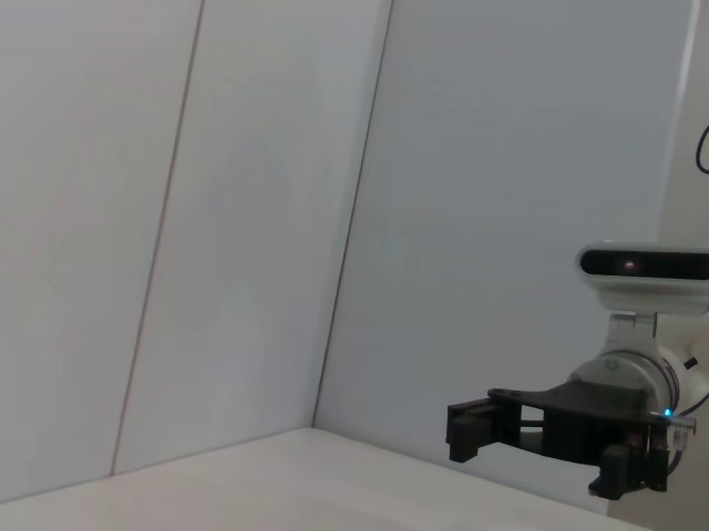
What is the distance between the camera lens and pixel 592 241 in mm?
834

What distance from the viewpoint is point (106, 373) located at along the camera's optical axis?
1.881 feet

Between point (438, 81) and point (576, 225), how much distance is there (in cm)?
26.9

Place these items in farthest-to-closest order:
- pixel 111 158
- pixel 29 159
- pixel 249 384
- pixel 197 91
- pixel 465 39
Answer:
pixel 465 39 > pixel 249 384 > pixel 197 91 > pixel 111 158 > pixel 29 159

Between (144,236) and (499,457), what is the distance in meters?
0.528

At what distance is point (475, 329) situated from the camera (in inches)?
34.57

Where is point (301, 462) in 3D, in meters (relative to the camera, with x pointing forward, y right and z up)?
(0.766, -0.051, -0.221)

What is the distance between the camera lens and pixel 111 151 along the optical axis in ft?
1.753

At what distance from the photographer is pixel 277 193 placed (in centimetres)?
77.1

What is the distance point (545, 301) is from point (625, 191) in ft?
0.534

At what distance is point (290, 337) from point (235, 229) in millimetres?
201

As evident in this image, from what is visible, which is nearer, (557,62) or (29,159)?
(29,159)

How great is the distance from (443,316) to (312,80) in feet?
1.137

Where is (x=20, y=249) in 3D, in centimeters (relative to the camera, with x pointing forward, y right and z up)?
(47.4, -22.7, 1.3)

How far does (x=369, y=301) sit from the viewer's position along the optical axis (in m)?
0.934

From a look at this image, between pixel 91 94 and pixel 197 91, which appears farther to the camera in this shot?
pixel 197 91

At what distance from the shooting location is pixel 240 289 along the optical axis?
0.735 m

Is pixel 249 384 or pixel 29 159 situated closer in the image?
pixel 29 159

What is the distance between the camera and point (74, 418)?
549 mm

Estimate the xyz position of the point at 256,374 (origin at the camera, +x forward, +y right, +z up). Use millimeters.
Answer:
(797, -107, -125)

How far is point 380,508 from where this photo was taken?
0.666 meters

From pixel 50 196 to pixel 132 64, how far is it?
0.129 meters

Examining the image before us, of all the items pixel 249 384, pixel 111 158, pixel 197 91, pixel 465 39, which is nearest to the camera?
pixel 111 158
